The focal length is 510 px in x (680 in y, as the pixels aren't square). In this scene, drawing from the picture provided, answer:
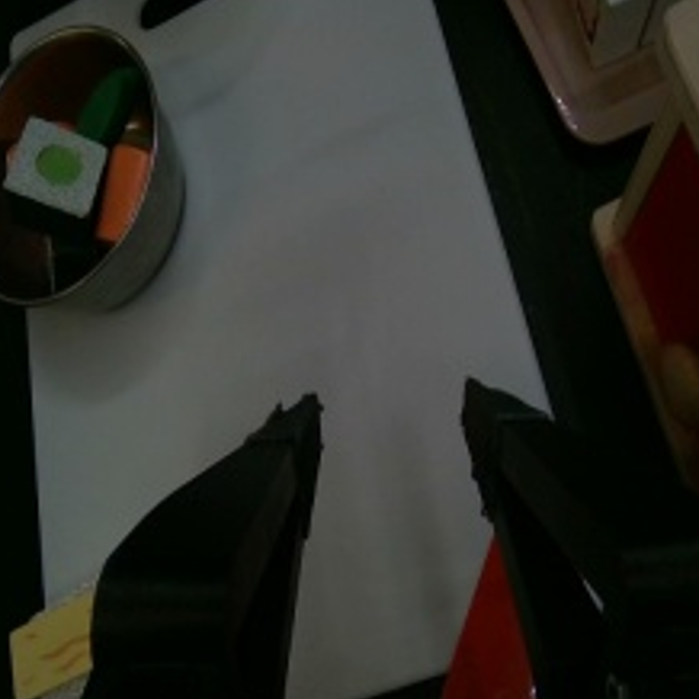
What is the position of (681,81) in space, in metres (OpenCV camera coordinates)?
(0.094, -0.057, 0.140)

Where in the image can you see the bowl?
(81,165)

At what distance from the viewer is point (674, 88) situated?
143 millimetres

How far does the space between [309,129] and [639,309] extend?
0.617 ft

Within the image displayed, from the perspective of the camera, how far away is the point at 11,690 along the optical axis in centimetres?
27.7

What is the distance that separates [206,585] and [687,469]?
0.203 m

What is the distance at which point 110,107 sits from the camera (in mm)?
272

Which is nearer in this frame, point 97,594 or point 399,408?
point 97,594

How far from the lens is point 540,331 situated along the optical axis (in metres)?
0.237

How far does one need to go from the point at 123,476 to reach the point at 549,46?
28.7 cm

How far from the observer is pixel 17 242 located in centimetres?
29.6

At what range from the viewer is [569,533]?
0.280 feet

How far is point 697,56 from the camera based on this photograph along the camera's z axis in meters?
0.137

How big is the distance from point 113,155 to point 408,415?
0.619 feet

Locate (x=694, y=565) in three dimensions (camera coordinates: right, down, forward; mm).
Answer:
(49, 23, 69)

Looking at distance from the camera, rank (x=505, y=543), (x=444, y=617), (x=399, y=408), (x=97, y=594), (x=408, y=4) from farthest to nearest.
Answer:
(x=408, y=4)
(x=399, y=408)
(x=444, y=617)
(x=505, y=543)
(x=97, y=594)

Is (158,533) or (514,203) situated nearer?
(158,533)

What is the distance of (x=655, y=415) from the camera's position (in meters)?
0.216
